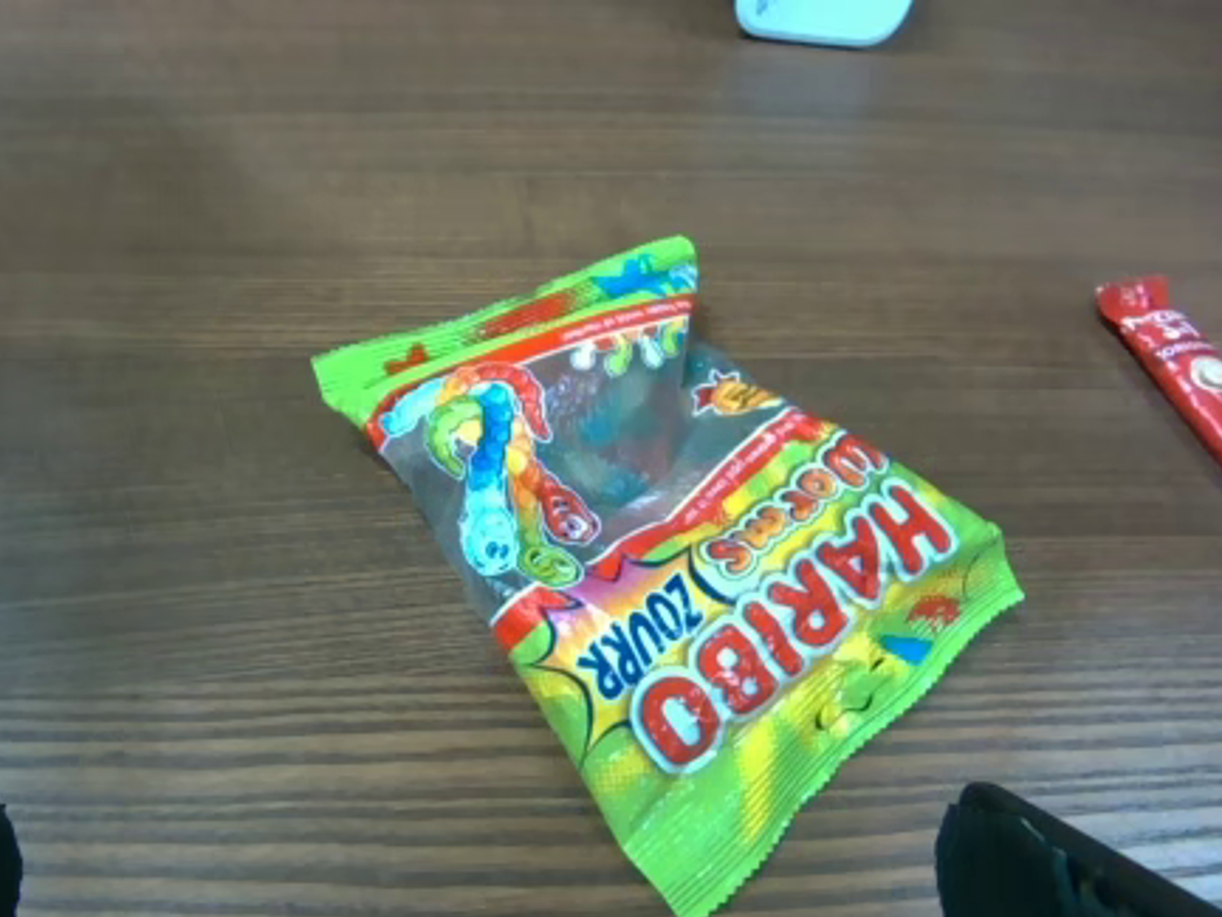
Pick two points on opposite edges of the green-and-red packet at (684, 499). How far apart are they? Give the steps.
Actual size ≈ 16.3 cm
Edges: (545, 289), (850, 750)
Size in pixels = sqrt((850 - 545)^2 + (750 - 289)^2) = 553 px
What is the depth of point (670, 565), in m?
0.24
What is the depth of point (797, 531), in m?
0.25
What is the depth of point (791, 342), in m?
0.34
